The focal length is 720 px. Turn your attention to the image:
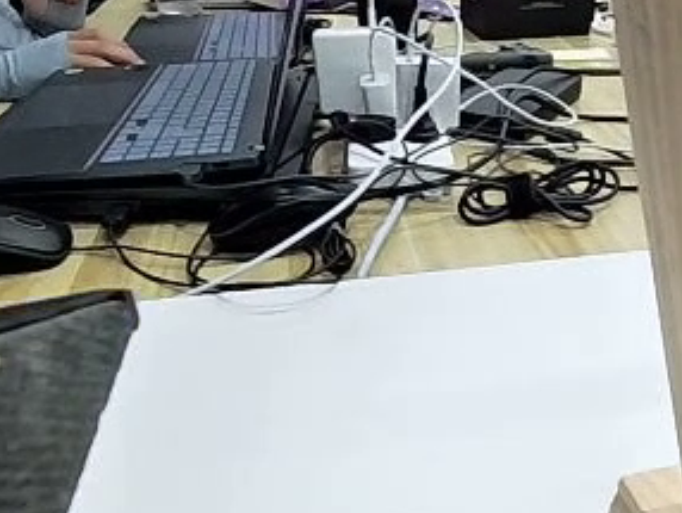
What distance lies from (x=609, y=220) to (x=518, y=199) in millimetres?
77

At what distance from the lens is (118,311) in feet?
0.324

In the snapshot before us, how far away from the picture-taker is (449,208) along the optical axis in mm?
608

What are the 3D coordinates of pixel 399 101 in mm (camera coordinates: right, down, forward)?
(56, -146, 690)

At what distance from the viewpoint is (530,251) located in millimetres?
527

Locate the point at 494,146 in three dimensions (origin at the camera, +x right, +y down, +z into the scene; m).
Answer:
(0.150, -0.108, 0.698)

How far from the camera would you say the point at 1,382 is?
0.078 meters

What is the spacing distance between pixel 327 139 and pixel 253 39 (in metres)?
0.422

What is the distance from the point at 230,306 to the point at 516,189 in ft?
0.815

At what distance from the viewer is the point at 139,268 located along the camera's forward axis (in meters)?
0.552

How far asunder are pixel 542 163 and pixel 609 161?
65 millimetres

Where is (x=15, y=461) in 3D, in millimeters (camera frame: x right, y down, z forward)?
(-32, 21, 79)

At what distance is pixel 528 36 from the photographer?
113.1 centimetres

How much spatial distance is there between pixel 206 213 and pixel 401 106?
0.210m

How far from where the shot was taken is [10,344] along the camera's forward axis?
79 millimetres

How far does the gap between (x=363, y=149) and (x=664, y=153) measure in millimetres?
510

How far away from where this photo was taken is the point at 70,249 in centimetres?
57.9

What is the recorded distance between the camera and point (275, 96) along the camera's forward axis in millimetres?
654
